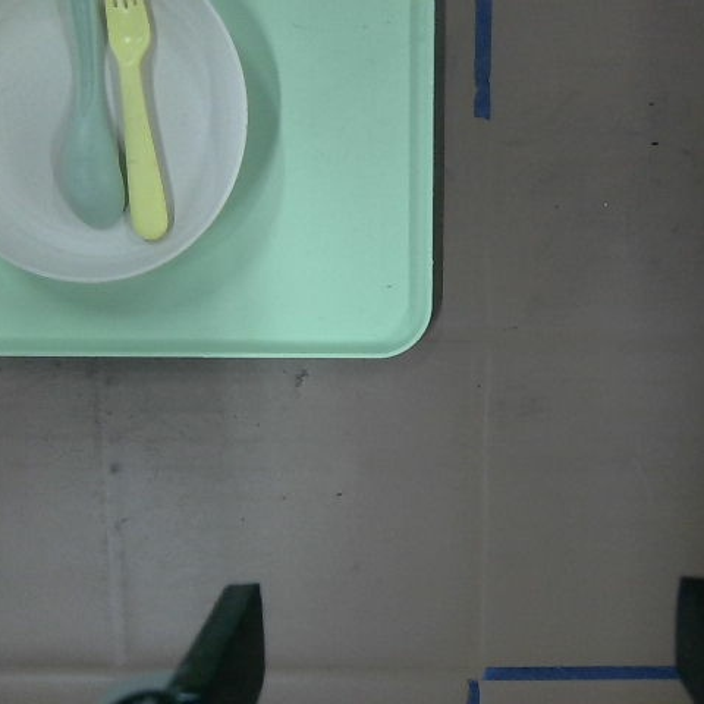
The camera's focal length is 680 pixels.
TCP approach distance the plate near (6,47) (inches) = 10.6
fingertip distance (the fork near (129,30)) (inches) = 15.4
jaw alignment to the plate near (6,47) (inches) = 10.2 left and 8.5 up
